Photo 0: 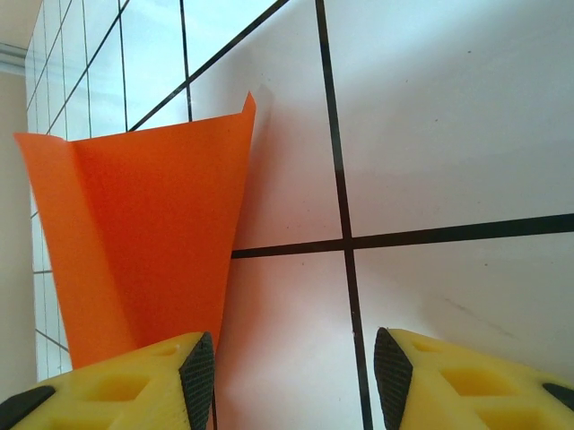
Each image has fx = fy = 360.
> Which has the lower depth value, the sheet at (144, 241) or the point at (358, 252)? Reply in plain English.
For the sheet at (144, 241) versus the point at (358, 252), closer to the camera is the point at (358, 252).
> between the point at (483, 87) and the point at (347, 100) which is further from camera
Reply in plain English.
Of the point at (483, 87) and the point at (347, 100), the one farther from the camera is the point at (347, 100).
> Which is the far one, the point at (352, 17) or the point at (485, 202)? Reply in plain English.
Out of the point at (352, 17) and the point at (485, 202), the one further from the camera is the point at (352, 17).
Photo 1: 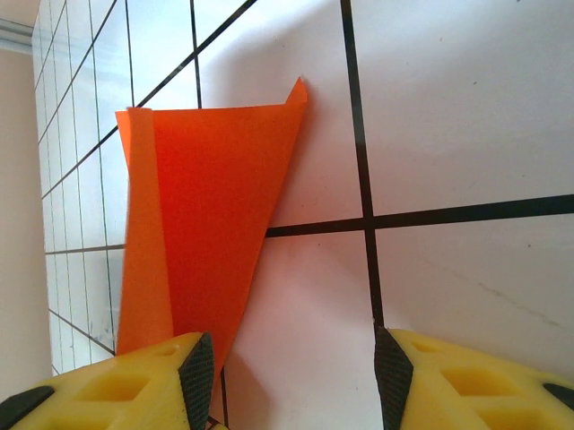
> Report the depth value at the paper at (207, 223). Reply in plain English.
Looking through the camera, the paper at (207, 223) is about 152 mm away.
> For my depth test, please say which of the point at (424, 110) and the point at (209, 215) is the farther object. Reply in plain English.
Of the point at (424, 110) and the point at (209, 215), the more distant from the viewpoint is the point at (209, 215).
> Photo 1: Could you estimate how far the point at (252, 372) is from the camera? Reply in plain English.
The distance between the lens and the point at (252, 372) is 164 mm.
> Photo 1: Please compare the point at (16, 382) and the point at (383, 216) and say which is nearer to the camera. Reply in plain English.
The point at (16, 382) and the point at (383, 216) differ in depth, and the closer of them is the point at (383, 216).
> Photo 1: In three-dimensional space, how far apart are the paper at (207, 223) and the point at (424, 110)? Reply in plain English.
Measured in 3D, the distance from the paper at (207, 223) to the point at (424, 110) is 97 mm.
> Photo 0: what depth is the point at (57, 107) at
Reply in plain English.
The camera's distance to the point at (57, 107) comes out to 462 mm.
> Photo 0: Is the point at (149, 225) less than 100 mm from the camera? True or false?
False.
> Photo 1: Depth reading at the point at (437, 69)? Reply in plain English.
As far as I can tell, the point at (437, 69) is 93 mm from the camera.
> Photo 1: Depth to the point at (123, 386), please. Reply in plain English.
As far as I can tell, the point at (123, 386) is 72 mm from the camera.
